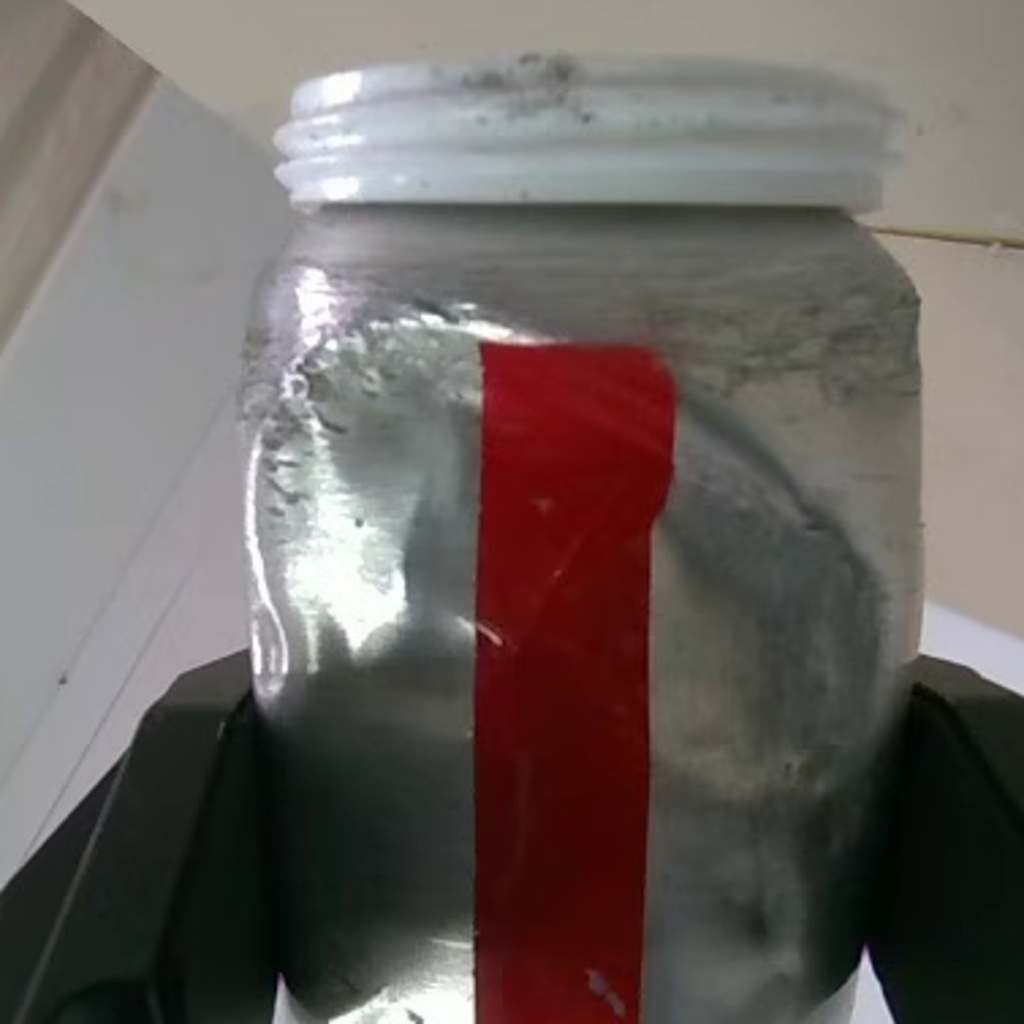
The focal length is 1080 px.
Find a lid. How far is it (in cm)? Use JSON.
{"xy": [541, 126], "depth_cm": 6.3}
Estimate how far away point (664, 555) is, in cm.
6.4
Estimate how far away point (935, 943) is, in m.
0.074
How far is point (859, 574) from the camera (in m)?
0.069
